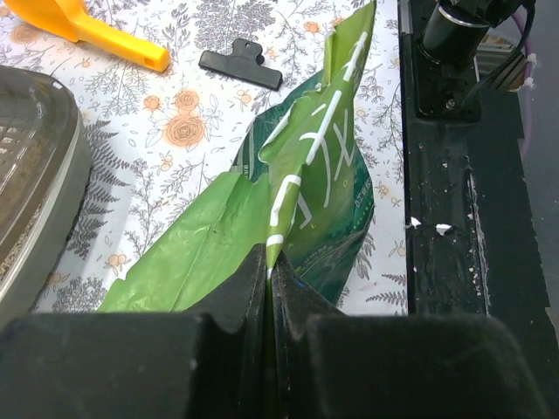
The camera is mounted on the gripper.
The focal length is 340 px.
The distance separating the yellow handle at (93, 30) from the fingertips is 38.4 cm.
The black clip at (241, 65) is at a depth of 39.5 cm.
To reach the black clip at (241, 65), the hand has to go left.
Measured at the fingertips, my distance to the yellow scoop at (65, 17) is 41.3 cm.
